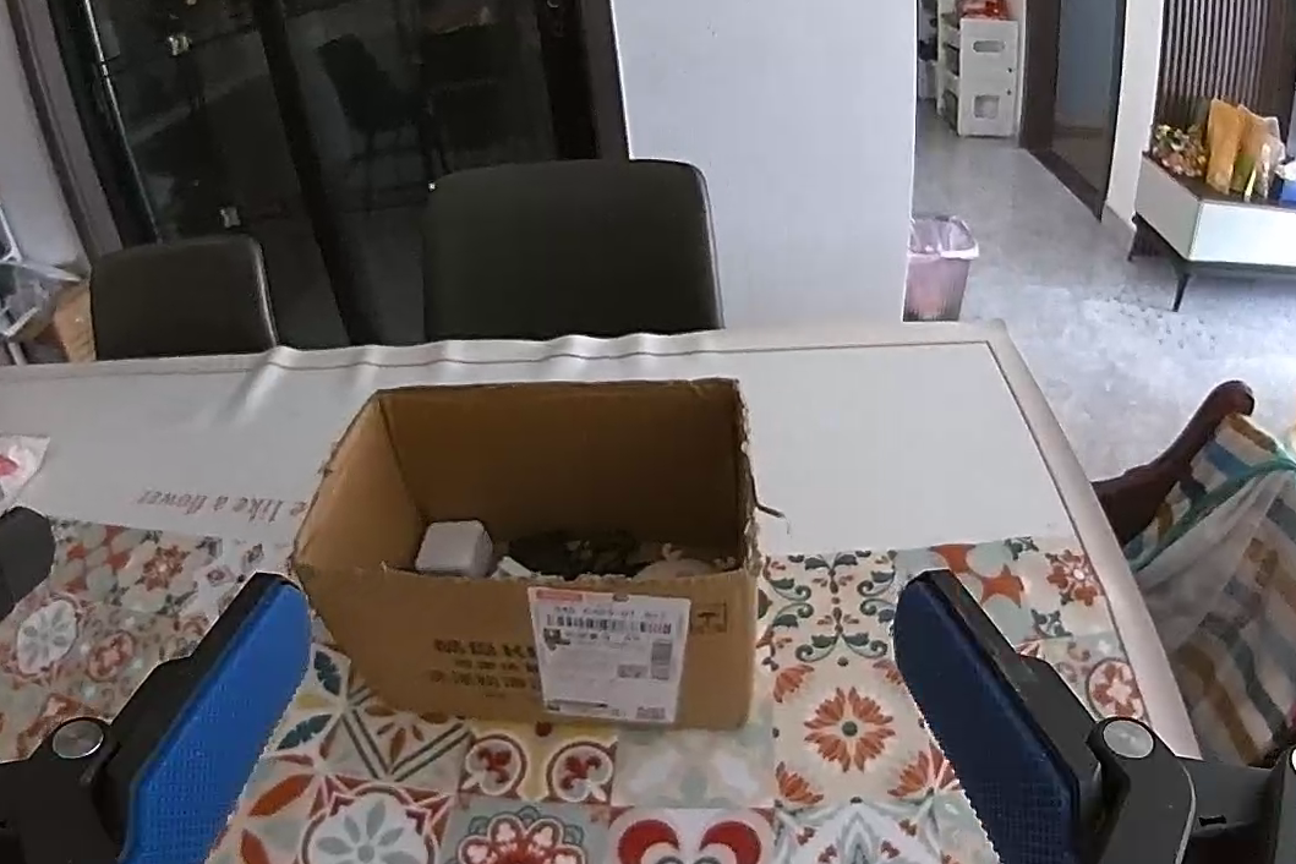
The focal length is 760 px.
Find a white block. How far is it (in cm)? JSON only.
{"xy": [457, 547], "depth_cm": 50.2}
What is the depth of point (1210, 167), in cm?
172.0
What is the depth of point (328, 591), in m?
0.36
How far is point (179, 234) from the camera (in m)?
1.94
